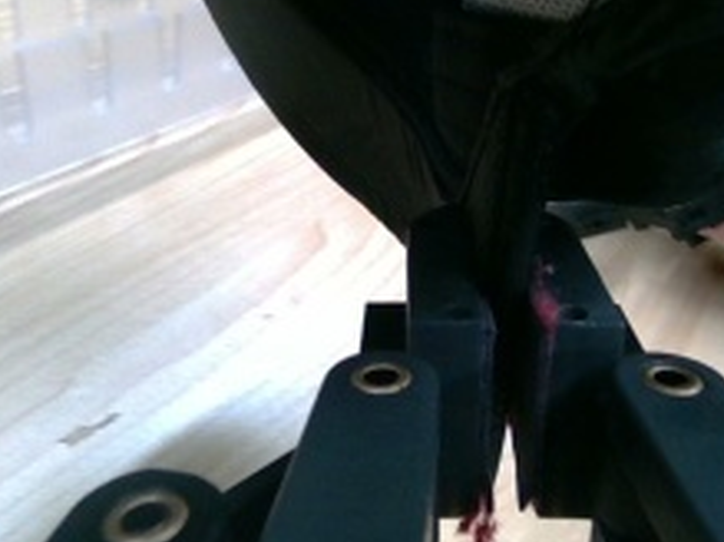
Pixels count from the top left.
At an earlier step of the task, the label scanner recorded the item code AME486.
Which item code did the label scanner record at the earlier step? The label scanner recorded the item code AME486.
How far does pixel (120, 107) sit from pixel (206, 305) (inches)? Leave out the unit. 4.2
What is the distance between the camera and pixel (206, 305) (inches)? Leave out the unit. 11.5
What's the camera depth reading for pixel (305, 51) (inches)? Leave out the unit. 4.9
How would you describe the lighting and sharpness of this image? The image is rather soft and blurry, with bright light at the upper left and deep shadow on the held item.
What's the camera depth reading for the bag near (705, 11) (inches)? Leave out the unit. 2.4
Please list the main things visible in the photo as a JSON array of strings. ["gripper with two jaws", "dark item held between the jaws", "wooden surface"]
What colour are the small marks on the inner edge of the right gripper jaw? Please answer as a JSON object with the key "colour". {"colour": "pinkish red"}
